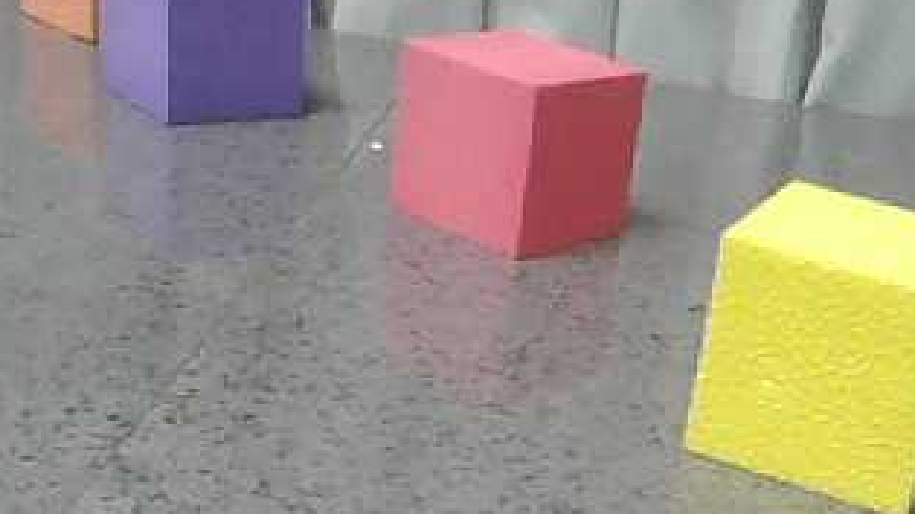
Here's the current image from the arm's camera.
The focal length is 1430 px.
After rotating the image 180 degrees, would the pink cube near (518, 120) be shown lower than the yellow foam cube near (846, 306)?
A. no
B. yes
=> B. yes
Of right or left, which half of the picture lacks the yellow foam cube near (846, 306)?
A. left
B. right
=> A. left
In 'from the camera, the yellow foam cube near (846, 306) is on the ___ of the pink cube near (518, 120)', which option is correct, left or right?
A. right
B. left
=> A. right
